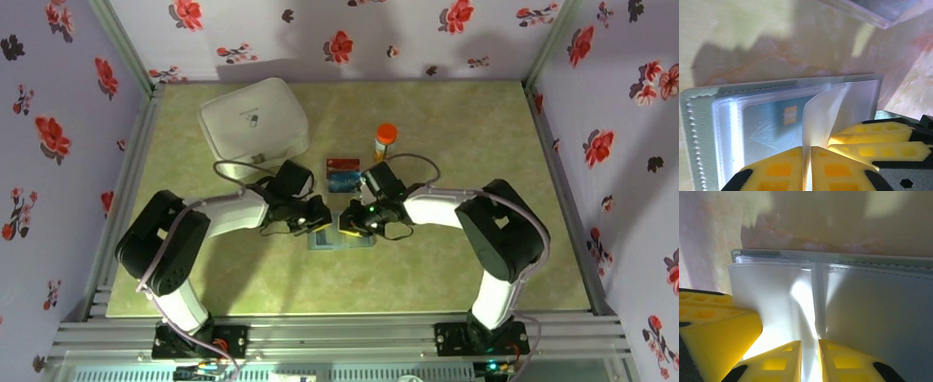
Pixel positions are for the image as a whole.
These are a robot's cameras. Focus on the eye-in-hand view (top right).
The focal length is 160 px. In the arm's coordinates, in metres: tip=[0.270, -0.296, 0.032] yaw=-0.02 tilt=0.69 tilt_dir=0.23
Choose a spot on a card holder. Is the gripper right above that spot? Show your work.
Card holder: pixel (696, 119)
Going straight down, the gripper lands at: (793, 132)
Error right in the picture: about -0.051 m
Error up in the picture: about 0.025 m
Picture right, in the arm's axes = (cos(yaw), sin(yaw)) = (cos(-0.02), sin(-0.02)) = (1.000, -0.020)
Picture up, in the arm's axes = (-sin(yaw), cos(yaw)) = (0.020, 1.000)
Move = error right * picture right + error up * picture up = -0.051 * (1.000, -0.020) + 0.025 * (0.020, 1.000) = (-0.050, 0.026) m
New position = tip + move = (0.270, -0.296) + (-0.050, 0.026) = (0.220, -0.270) m
Distance to move = sqrt((-0.050)^2 + 0.026^2) = 0.056 m
Lined up (within 0.02 m)? 0.056 >= 0.02, so no
